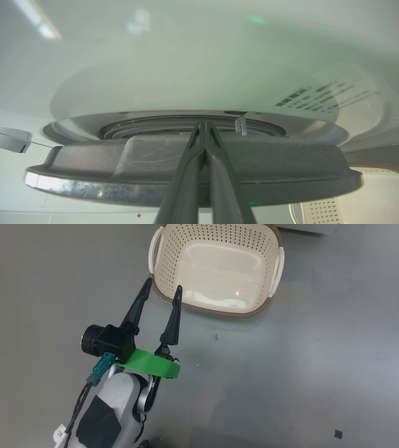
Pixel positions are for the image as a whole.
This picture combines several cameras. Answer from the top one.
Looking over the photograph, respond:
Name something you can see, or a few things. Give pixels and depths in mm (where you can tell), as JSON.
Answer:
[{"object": "washing machine door", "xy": [93, 158]}, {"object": "basket", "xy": [367, 193], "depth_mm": 348}]

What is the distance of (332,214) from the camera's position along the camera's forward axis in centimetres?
38.8

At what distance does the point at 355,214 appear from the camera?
0.366 metres

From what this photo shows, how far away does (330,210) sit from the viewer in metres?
0.390

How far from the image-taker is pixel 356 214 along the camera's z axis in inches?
14.39

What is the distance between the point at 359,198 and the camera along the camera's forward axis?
0.364m
